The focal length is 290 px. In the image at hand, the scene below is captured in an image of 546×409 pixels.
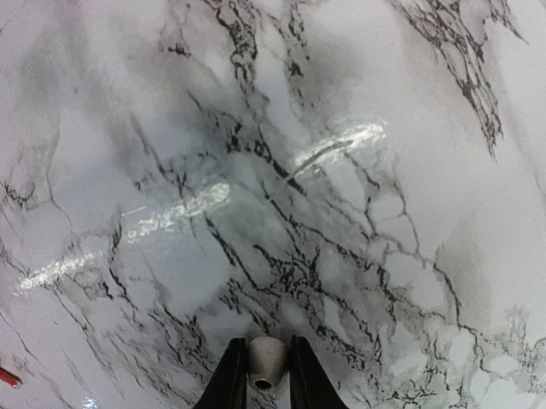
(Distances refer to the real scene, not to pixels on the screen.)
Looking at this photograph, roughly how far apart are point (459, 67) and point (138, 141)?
11.1cm

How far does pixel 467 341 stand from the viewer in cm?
9.7

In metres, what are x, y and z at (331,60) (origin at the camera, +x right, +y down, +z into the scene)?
(0.020, -0.043, 0.081)

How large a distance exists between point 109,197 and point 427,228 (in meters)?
0.106

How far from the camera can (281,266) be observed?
0.297 feet

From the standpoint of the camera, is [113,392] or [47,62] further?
[113,392]

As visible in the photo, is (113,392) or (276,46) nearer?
(276,46)

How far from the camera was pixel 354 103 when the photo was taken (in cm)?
8.3

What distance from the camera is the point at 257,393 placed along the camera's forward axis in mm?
99

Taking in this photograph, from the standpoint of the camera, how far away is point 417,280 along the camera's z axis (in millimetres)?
92

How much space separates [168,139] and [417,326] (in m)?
0.110

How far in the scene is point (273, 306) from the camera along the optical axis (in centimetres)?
9.3

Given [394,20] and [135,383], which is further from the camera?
[135,383]

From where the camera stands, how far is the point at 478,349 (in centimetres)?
9.8

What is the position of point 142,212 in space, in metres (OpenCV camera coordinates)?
(-0.039, 0.003, 0.088)

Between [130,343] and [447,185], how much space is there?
0.420ft

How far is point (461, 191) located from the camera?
0.285 feet
